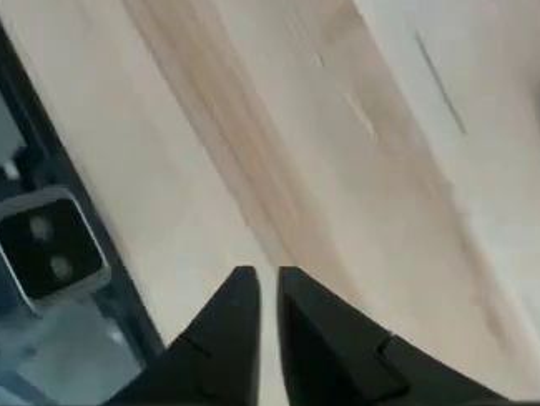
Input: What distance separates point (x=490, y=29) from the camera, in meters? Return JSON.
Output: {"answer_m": 0.159}
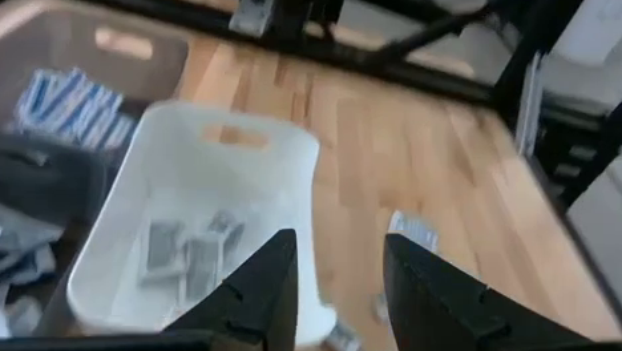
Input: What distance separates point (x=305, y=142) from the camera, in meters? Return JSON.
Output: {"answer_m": 0.358}
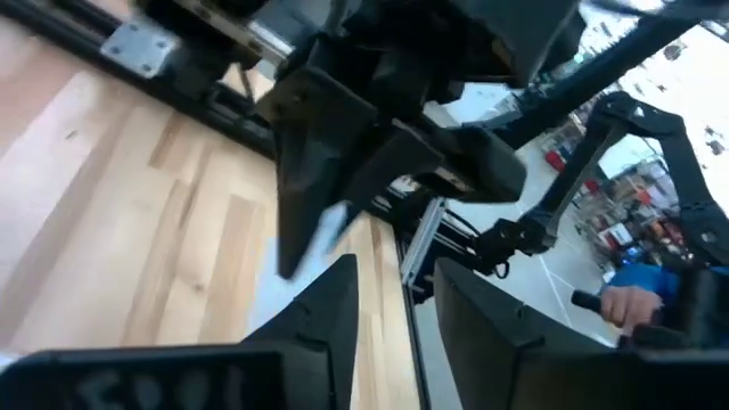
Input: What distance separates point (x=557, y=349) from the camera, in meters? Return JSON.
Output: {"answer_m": 0.058}
